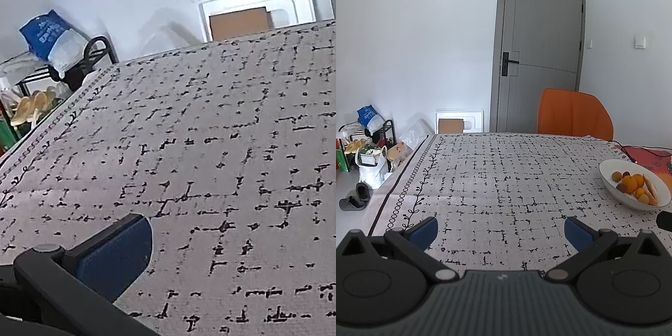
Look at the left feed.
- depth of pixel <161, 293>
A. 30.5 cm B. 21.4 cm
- A. 30.5 cm
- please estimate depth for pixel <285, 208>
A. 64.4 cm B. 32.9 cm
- B. 32.9 cm
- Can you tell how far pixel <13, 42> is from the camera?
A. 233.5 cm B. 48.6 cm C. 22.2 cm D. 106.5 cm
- A. 233.5 cm
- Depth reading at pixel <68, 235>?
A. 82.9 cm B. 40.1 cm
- B. 40.1 cm
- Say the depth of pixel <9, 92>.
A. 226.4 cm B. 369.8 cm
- A. 226.4 cm
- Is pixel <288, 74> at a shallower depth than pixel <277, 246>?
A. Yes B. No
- B. No
